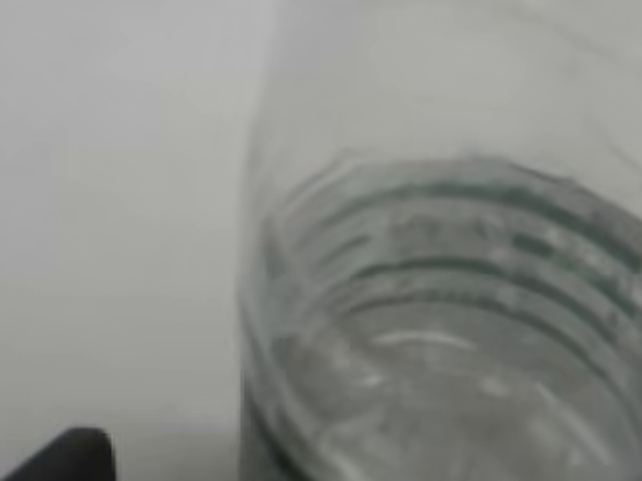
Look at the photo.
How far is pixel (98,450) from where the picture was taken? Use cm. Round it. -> 12 centimeters
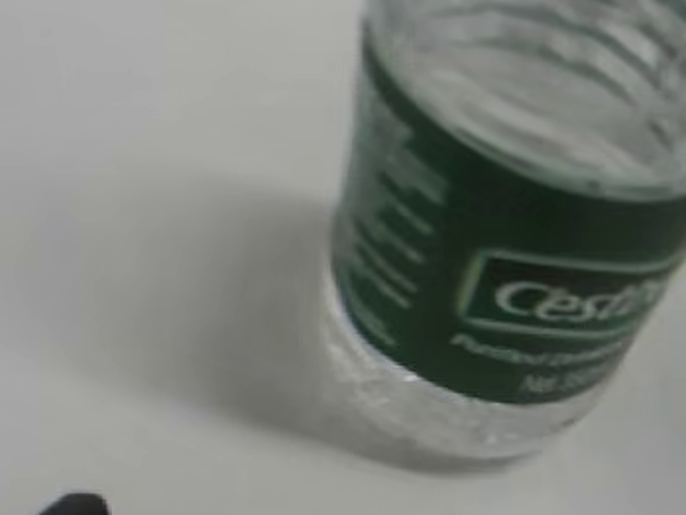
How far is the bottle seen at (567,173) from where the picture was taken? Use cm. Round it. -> 11 centimeters
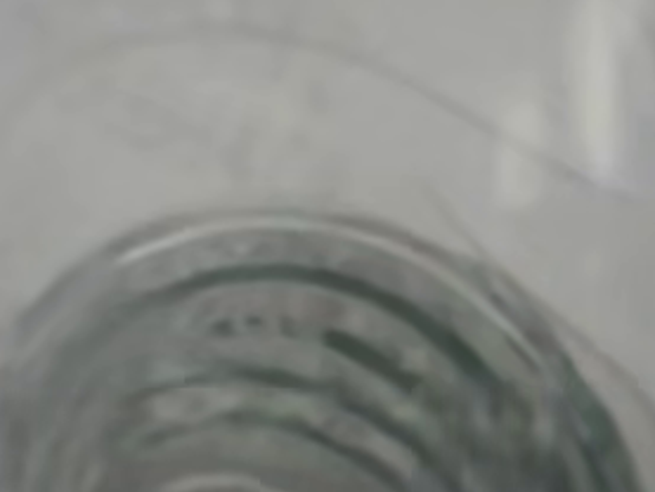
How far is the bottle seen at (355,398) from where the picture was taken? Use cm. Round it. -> 20 centimeters
